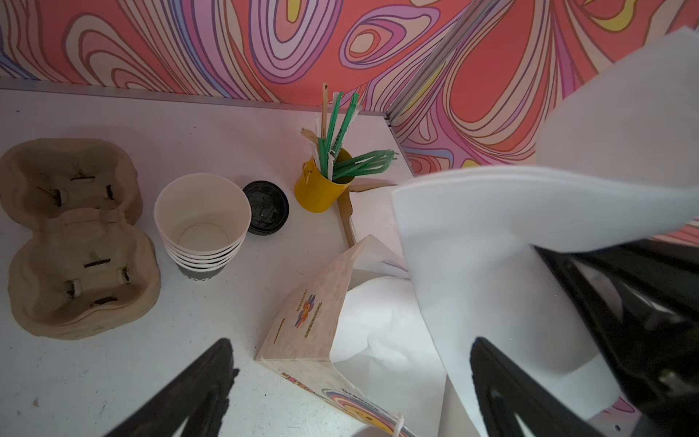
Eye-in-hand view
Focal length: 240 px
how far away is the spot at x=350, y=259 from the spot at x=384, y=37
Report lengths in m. 0.615 m.
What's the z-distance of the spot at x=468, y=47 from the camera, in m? 0.680 m.
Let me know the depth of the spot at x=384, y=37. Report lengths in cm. 63.1 cm.
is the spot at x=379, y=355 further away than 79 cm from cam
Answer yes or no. No.
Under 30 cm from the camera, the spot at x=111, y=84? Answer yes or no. No.
